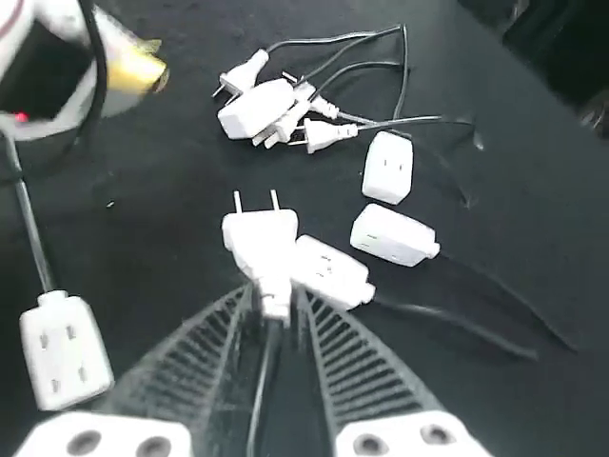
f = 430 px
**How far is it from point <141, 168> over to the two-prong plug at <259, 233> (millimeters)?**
I'd say 162 mm.

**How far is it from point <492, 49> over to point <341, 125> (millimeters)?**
I'd say 176 mm.

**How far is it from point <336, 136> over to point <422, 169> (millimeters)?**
I'd say 69 mm.

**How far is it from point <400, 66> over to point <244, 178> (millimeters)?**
I'd say 166 mm.

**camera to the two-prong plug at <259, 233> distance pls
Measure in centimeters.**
Depth: 12.8 cm.

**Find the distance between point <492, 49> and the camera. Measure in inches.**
Its depth is about 15.1 in.

